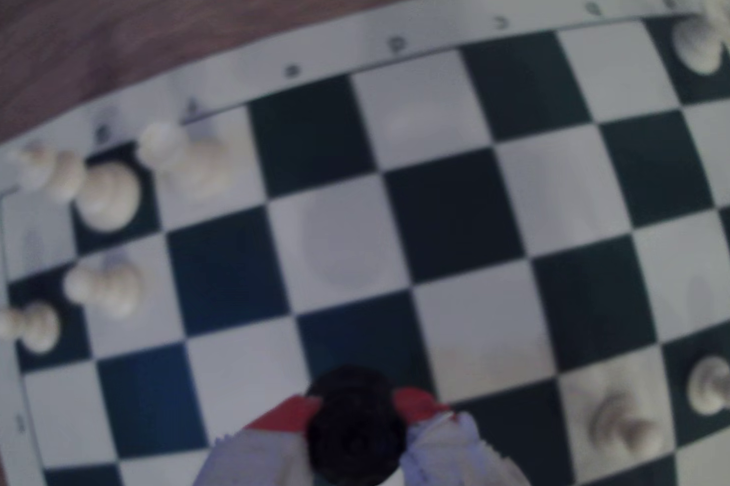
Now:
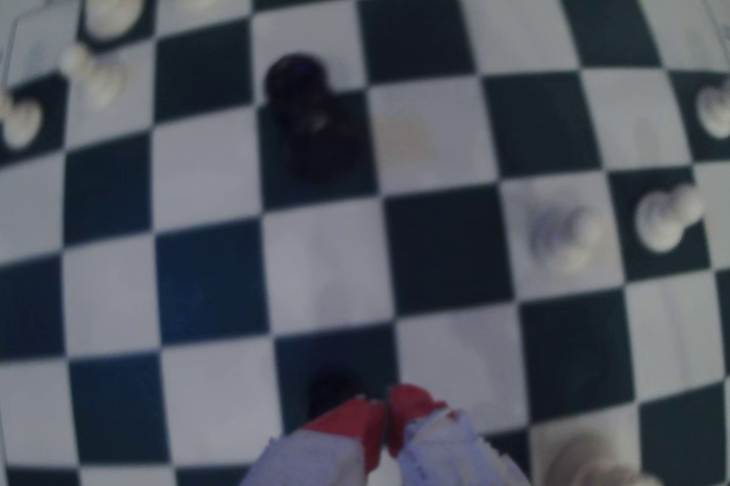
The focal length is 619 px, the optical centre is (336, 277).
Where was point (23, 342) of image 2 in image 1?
out of view
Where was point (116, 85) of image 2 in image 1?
[133, 296]
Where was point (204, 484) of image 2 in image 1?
out of view
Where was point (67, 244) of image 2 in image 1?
[119, 461]
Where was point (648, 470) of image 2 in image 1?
out of view
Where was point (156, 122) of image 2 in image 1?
[186, 338]
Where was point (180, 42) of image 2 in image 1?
[194, 239]
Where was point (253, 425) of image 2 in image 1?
out of view
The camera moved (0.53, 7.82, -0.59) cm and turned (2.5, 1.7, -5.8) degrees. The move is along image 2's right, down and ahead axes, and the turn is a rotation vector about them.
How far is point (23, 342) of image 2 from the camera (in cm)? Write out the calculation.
Same point in image 1: out of view, so can't triangulate
Depth ≈ 19.6 cm
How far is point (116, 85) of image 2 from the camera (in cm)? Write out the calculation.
Same point in image 1: (133, 296)
Lens distortion: too large to triangulate
Depth ≈ 20.1 cm
